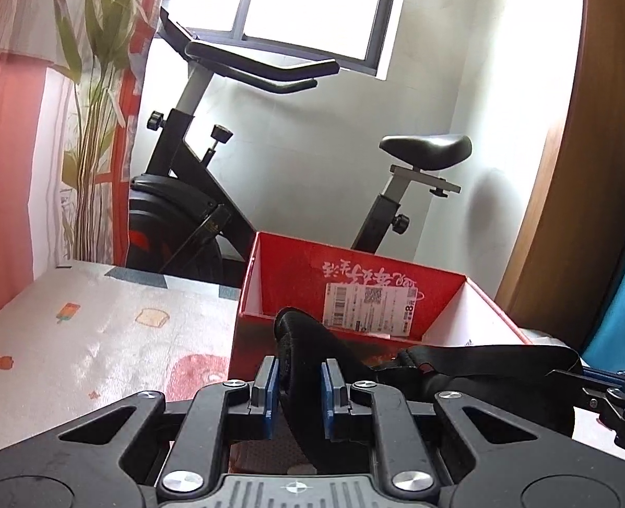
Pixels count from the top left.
What is the Euclidean distance between the black eye mask at (x=305, y=340) and the white bed cover at (x=96, y=335)?
approximately 35.7 centimetres
Seen from the camera, which is farther off, the point at (x=352, y=210) or the red cardboard box at (x=357, y=288)?
the point at (x=352, y=210)
Let me check the distance from the exercise bike at (x=207, y=181) to the red cardboard box at (x=357, y=288).
approximately 58.3 centimetres
Give the depth of the black eye mask at (x=305, y=340) relative to the camera.
approximately 15.7 centimetres
Depth to the white bed cover at (x=96, y=335), please.
approximately 40.3 centimetres
Work out how far the exercise bike at (x=207, y=181) is from the camera's viewpoint.
approximately 94.9 centimetres
Distance of the point at (x=491, y=426) from the lens?
approximately 7.9 centimetres
Tell me the distance from the viewpoint to the point at (x=257, y=111).
approximately 116.8 centimetres
